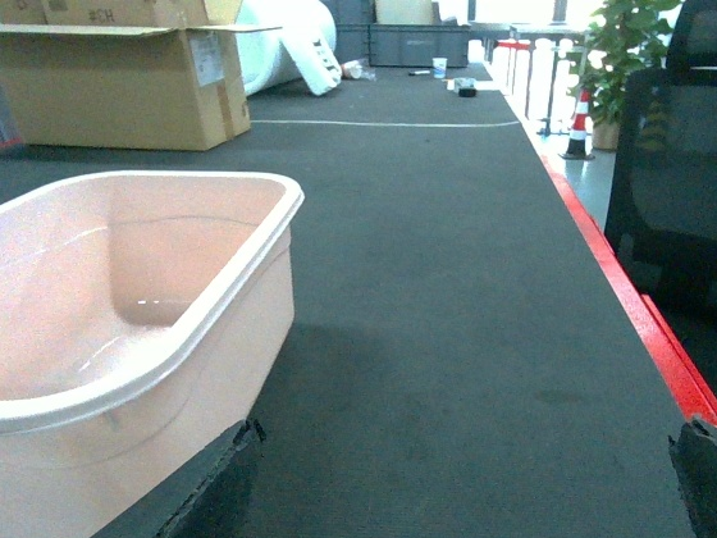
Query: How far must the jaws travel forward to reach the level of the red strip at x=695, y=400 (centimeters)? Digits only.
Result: 26.5
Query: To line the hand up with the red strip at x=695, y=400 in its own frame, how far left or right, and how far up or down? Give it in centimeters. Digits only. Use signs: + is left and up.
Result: [-22.2, -20.4]
